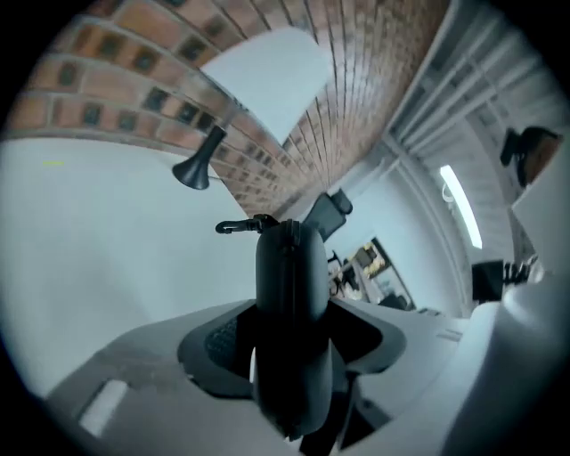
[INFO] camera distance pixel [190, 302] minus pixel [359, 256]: -7 ft.
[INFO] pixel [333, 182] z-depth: 8 ft.
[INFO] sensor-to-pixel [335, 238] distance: 8 ft.
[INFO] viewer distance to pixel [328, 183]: 7 ft.
